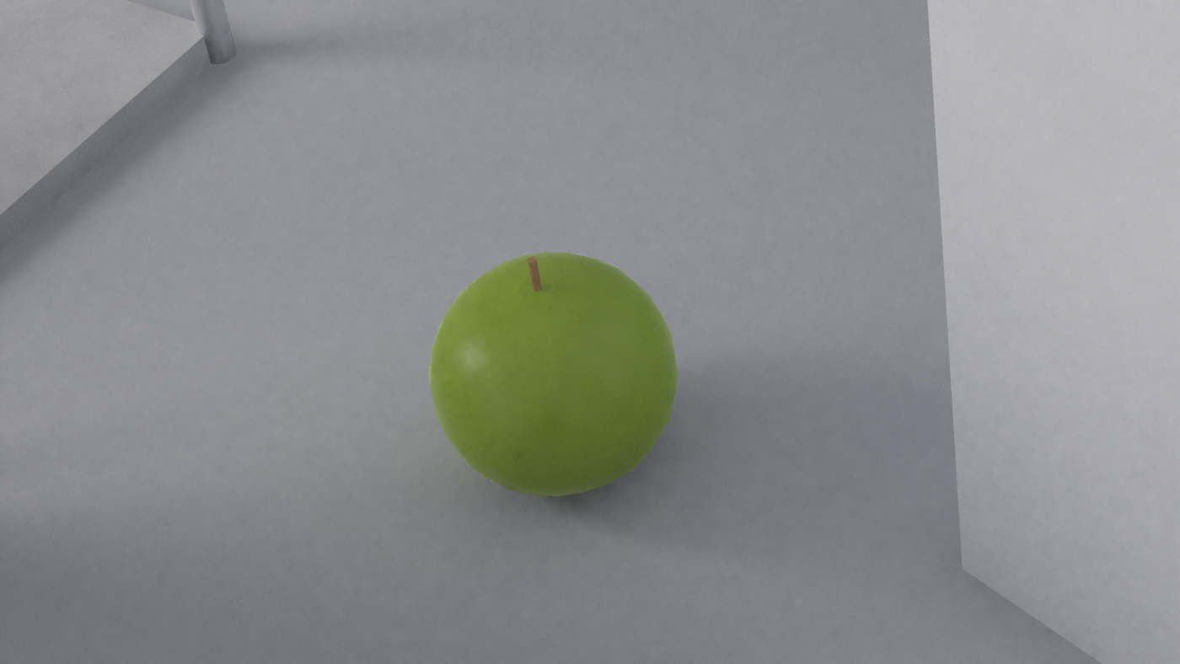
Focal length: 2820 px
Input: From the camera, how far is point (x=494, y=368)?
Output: 736 mm
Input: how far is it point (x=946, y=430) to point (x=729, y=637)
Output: 93 mm
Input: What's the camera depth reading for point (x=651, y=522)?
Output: 763 mm
